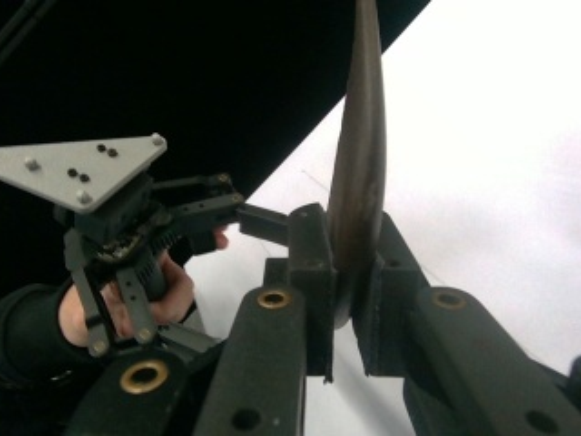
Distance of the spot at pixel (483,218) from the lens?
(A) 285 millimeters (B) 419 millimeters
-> (A)
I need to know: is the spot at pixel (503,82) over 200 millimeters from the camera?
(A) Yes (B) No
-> (A)
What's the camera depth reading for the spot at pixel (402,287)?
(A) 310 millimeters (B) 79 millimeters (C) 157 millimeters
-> (B)
